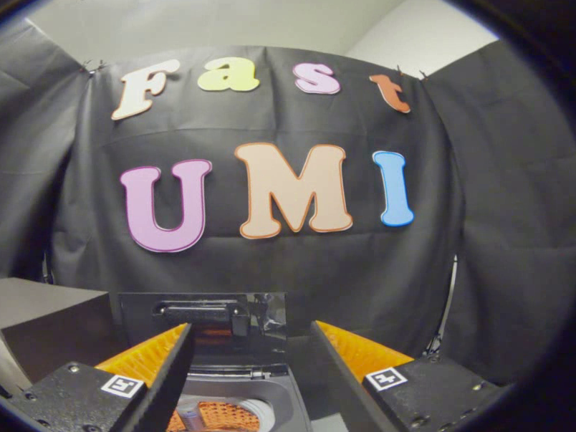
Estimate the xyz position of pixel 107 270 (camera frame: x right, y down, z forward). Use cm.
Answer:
(-57.9, 19.7, 57.7)

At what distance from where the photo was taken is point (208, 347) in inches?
15.64

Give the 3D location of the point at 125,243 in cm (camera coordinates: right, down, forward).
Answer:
(-50.5, 9.1, 60.0)

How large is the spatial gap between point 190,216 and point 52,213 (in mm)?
570

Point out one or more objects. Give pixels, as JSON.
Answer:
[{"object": "dark grey box", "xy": [25, 325]}, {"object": "drum", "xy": [219, 416]}]

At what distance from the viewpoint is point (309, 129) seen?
2.358ft

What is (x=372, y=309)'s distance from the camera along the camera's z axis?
2.290 feet

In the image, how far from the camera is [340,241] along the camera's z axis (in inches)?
27.27

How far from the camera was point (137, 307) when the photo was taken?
35.5 cm

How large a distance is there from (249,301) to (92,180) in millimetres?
708

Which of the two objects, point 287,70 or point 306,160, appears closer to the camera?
point 306,160

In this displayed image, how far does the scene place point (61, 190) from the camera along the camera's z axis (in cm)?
54.5

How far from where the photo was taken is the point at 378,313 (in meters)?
0.699

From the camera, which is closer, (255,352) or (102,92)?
(255,352)

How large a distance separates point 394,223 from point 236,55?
3.224ft

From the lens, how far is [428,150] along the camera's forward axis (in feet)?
2.693

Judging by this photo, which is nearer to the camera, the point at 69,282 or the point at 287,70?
the point at 69,282

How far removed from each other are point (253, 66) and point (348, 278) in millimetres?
951
